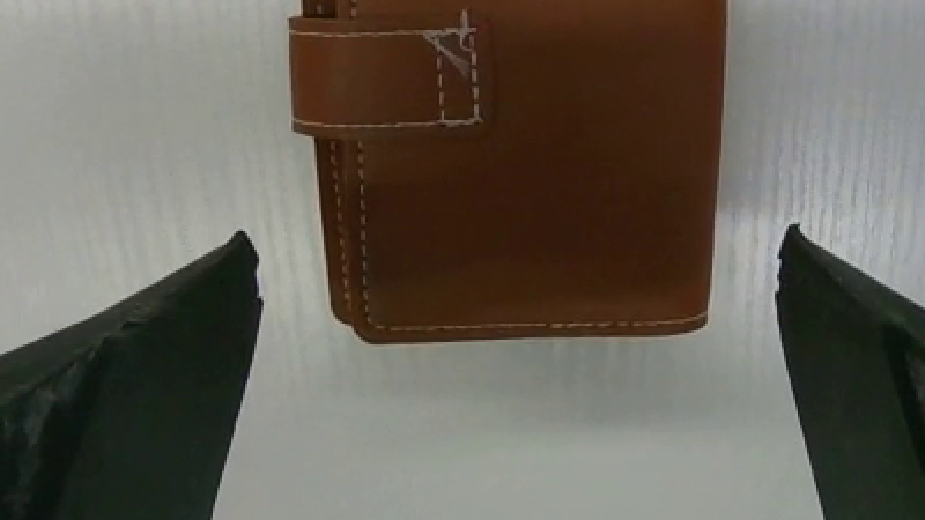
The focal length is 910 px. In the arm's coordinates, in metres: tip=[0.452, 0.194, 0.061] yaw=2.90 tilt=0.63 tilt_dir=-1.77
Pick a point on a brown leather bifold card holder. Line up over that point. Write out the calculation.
Brown leather bifold card holder: at (507, 40)
Where the gripper would land: (523, 221)
Error right in the image ≈ -0.001 m
Error up in the image ≈ 0.034 m
Image right, in the arm's axes = (cos(yaw), sin(yaw)) = (cos(2.90), sin(2.90)) = (-0.971, 0.239)
Image up, in the arm's axes = (-sin(yaw), cos(yaw)) = (-0.239, -0.971)
Move = error right * image right + error up * image up = -0.001 * (-0.971, 0.239) + 0.034 * (-0.239, -0.971) = (-0.007, -0.033) m
Goal = tip + move = (0.452, 0.194) + (-0.007, -0.033) = (0.445, 0.161) m
Distance to move = sqrt((-0.007)^2 + (-0.033)^2) = 0.034 m
Lined up before the move (within 0.02 m)? 0.034 >= 0.02, so no
